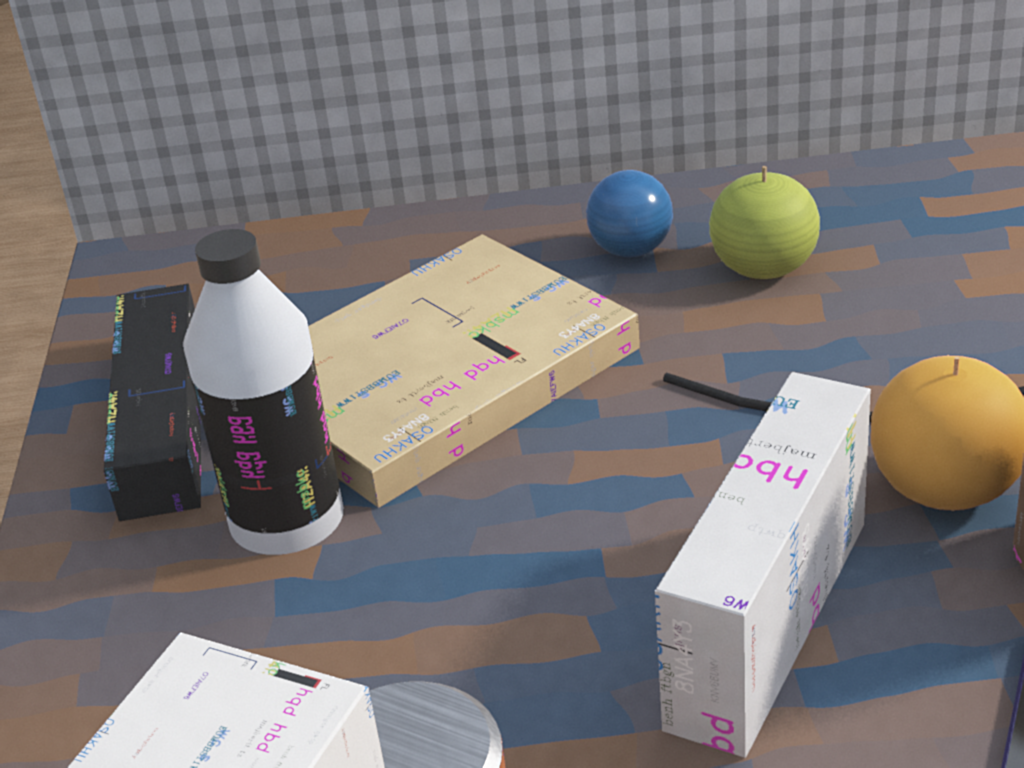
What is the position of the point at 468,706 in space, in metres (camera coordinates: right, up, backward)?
(-0.017, -0.123, -0.625)

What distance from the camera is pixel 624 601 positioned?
0.821 m

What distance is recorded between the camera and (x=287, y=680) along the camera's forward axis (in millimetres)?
515

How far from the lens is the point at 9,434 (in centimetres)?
237.3

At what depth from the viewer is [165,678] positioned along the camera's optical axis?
1.708 ft

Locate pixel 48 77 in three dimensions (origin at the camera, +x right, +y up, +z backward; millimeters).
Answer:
(-322, 213, -1136)

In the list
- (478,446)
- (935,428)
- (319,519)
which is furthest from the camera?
(478,446)

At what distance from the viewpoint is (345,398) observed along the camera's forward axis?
0.938m

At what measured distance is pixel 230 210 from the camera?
47.54 inches

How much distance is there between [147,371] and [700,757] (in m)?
0.411

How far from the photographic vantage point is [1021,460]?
82.2 centimetres

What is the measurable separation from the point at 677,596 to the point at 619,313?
31.9 cm

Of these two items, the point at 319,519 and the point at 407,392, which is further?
the point at 407,392

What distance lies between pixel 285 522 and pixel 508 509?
12.0 cm

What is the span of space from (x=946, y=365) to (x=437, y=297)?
327 millimetres

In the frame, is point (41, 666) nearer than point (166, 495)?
Yes

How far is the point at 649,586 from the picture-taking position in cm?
82.8
